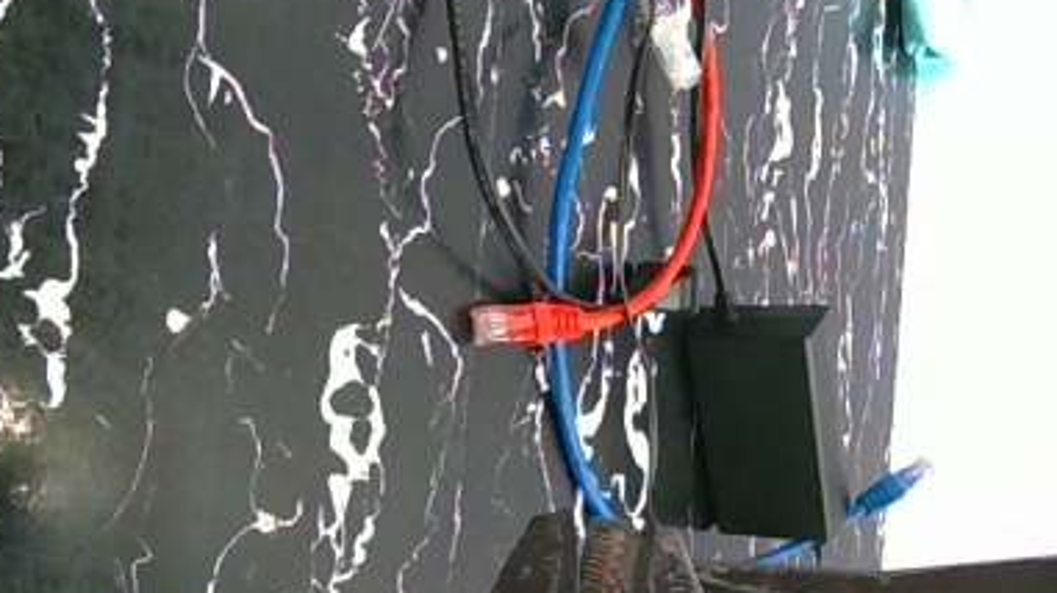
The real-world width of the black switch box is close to 6.2 centimetres.
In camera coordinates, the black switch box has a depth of 46.6 centimetres.
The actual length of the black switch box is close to 11.2 centimetres.
